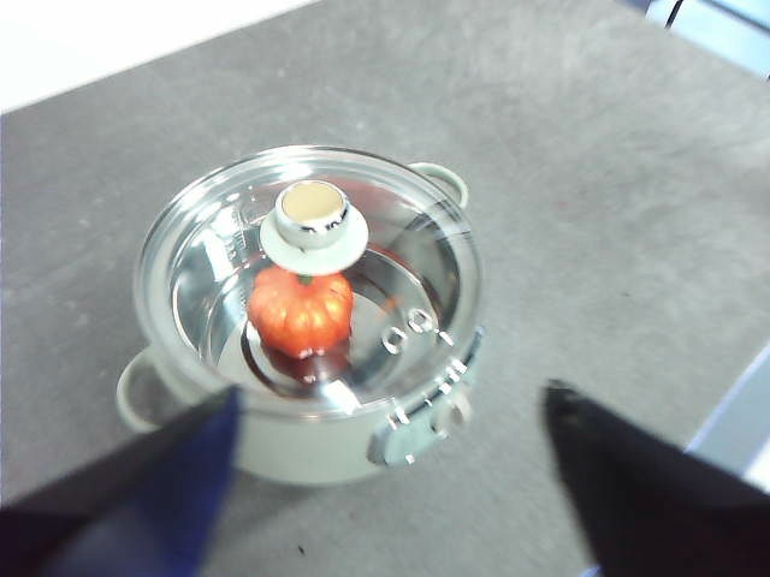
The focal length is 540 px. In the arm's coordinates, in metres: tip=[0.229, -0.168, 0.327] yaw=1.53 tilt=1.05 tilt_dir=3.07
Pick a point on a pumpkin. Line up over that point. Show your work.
Pumpkin: pixel (301, 313)
Where the gripper would land: below the image
Gap right in the image ≈ -0.059 m
Gap up in the image ≈ 0.178 m
Image right, in the arm's axes = (cos(yaw), sin(yaw)) = (cos(1.53), sin(1.53)) = (0.041, 0.999)
Image up, in the arm's axes = (-sin(yaw), cos(yaw)) = (-0.999, 0.041)
Move = gap right × image right + gap up × image up = -0.059 × (0.041, 0.999) + 0.178 × (-0.999, 0.041) = (-0.180, -0.052) m
Goal = tip + move = (0.229, -0.168) + (-0.180, -0.052) = (0.049, -0.220) m
Length of the move = √((-0.180)² + (-0.052)²) = 0.187 m
Lined up before moving (within 0.02 m)? 0.187 ≥ 0.02, so no
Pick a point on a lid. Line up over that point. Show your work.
Lid: pixel (359, 361)
Where the gripper would land: below the image
Gap right in the image ≈ -0.018 m
Gap up in the image ≈ 0.190 m
Image right, in the arm's axes = (cos(yaw), sin(yaw)) = (cos(1.53), sin(1.53)) = (0.041, 0.999)
Image up, in the arm's axes = (-sin(yaw), cos(yaw)) = (-0.999, 0.041)
Move = gap right × image right + gap up × image up = -0.018 × (0.041, 0.999) + 0.190 × (-0.999, 0.041) = (-0.191, -0.010) m
Goal = tip + move = (0.229, -0.168) + (-0.191, -0.010) = (0.038, -0.178) m
Length of the move = √((-0.191)² + (-0.010)²) = 0.191 m
Lined up before moving (within 0.02 m)? 0.191 ≥ 0.02, so no
